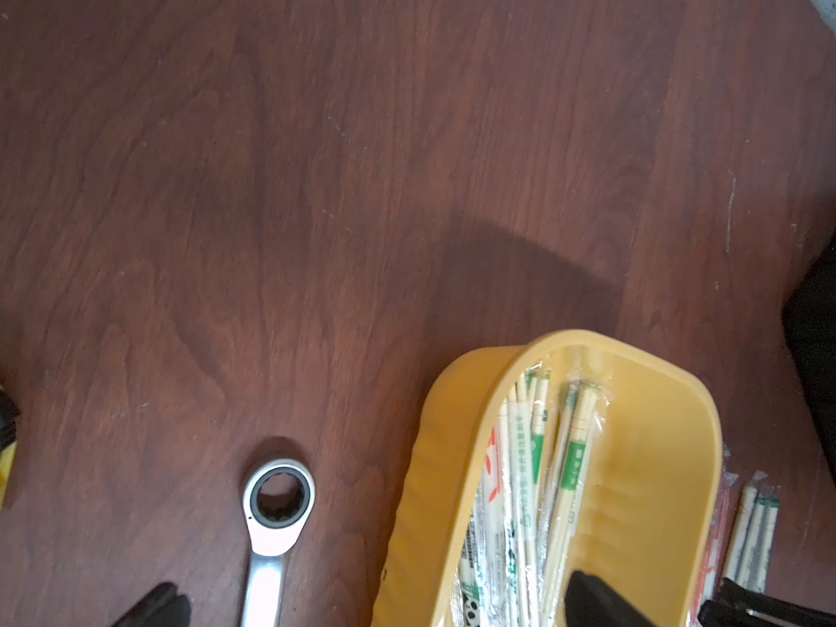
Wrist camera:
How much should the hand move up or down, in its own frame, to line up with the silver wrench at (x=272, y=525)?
5.1 cm down
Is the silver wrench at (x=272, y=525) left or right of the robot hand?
left
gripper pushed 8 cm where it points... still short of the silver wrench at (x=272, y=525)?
no
